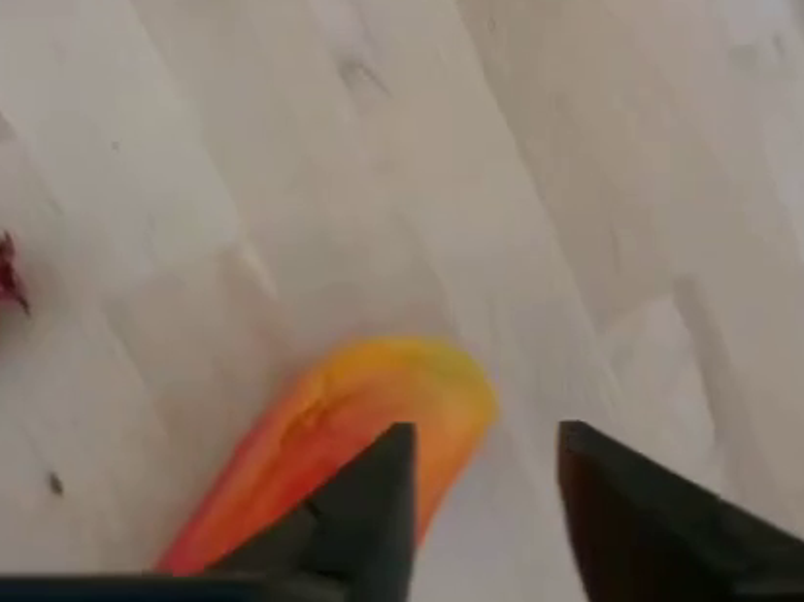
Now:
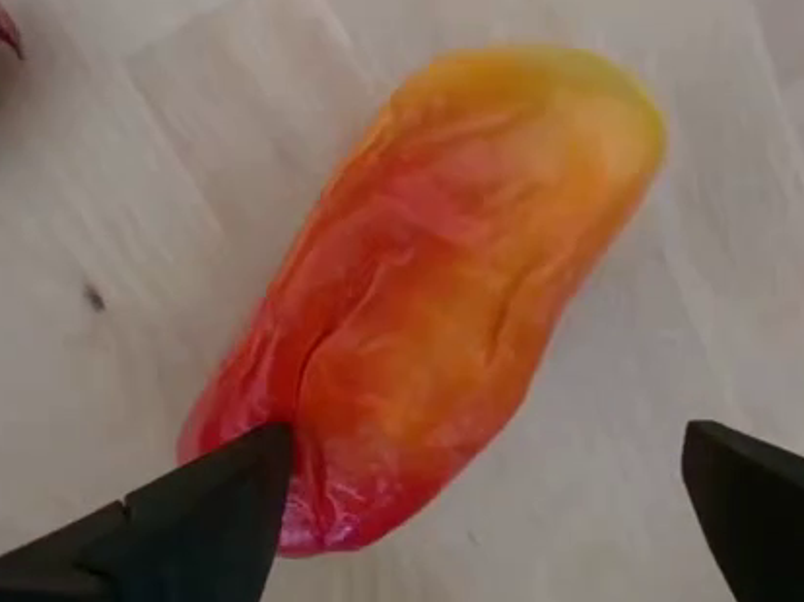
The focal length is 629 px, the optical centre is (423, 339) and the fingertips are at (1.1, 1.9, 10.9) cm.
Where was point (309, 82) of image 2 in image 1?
[243, 325]
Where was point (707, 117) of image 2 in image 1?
[544, 354]
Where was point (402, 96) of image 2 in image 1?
[329, 365]
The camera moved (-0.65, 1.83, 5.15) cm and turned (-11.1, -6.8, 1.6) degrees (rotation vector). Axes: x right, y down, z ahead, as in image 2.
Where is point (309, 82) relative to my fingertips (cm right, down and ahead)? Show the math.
In image 1: (243, 325)
Lens distortion: small
Without the rotation = (243, 325) rotated by (11.1, 6.8, -1.6) degrees = (317, 207)
Parallax in y = 207 - 82 = 125 px
Pixels from centre = 207 - 339 = -132 px
Depth = (focal length × move down - pixels from centre × move ahead) / parallax = (629 × 1.83 - (-132) × 5.15) / 125 = (1151.07 - (-679.8)) / 125 = 1830.87 / 125 = 14.6 cm
Right of the camera = (x - centre x) × depth / focal length = (309 - 423) × 14.6 / 629 = -2.6 cm
Down from the camera = (y - centre y) × depth / focal length = (82 - 339) × 14.6 / 629 = -6.0 cm
From the fingertips = (right, down, depth) - fingertips = (-2.6, -6.0, 14.6) - (1.1, 1.9, 10.9) = (-3.7, -7.9, 3.7) cm
Between the fingers? no
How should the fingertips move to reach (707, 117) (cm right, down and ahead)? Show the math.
In image 1: (544, 354)
Lens distortion: small
Without the rotation = (544, 354) rotated by (11.1, 6.8, -1.6) degrees = (625, 225)
Parallax in y = 225 - 117 = 108 px
Pixels from centre = 225 - 339 = -114 px
Depth = (focal length × move down - pixels from centre × move ahead) / parallax = (629 × 1.83 - (-114) × 5.15) / 108 = (1151.07 - (-587.1)) / 108 = 1738.17 / 108 = 16.1 cm
Right of the camera = (x - centre x) × depth / focal length = (707 - 423) × 16.1 / 629 = 7.3 cm
Down from the camera = (y - centre y) × depth / focal length = (117 - 339) × 16.1 / 629 = -5.7 cm
From the fingertips = (right, down, depth) - fingertips = (7.3, -5.7, 16.1) - (1.1, 1.9, 10.9) = (6.2, -7.6, 5.2) cm
Between the fingers? no
